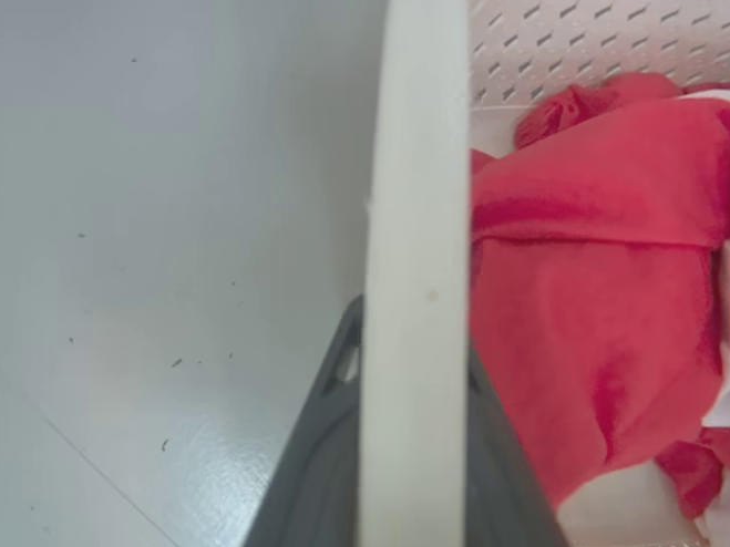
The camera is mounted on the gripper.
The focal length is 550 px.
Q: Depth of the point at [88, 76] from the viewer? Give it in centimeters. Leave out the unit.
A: 22.3
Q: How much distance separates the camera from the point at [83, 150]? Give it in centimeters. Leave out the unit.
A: 22.1
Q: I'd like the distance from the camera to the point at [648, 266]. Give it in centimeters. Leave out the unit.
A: 13.3
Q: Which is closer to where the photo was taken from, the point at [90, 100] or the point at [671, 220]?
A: point at [671, 220]
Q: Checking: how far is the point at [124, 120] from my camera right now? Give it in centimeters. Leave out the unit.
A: 22.3
